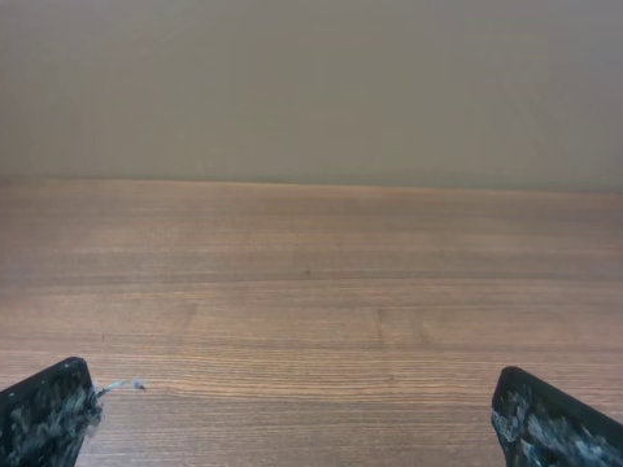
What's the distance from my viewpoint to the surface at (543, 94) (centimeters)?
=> Around 58.9cm.
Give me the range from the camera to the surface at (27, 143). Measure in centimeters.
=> That's 59.7cm.
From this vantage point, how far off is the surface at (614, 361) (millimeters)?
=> It's about 345mm away.
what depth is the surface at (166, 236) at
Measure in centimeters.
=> Its depth is about 48.2cm.
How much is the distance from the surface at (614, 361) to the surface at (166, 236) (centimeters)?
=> I get 44.7cm.
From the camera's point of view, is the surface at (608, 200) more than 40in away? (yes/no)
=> no
